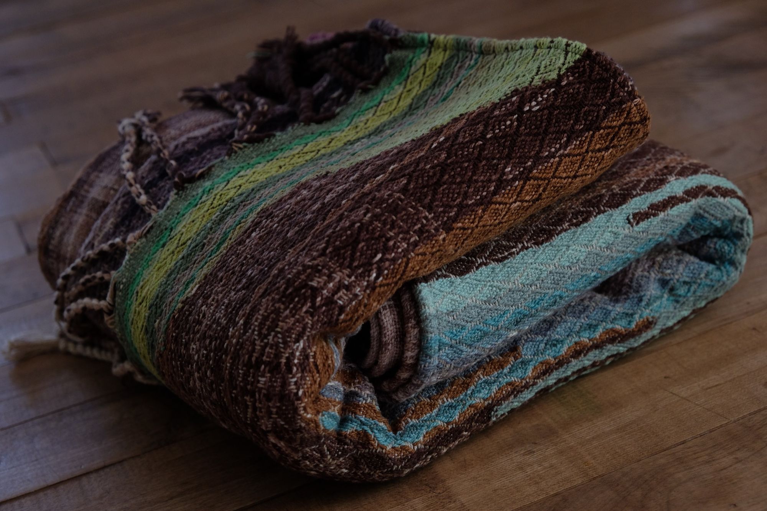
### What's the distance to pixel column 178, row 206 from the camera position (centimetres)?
72.6 cm.

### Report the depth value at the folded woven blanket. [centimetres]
63.9 cm.

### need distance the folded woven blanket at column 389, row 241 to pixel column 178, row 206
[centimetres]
15.0 cm.

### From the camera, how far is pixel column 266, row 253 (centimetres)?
67.1 cm.

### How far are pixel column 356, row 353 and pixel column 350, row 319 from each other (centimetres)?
5.9 cm.

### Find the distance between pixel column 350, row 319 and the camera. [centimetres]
63.2 cm.

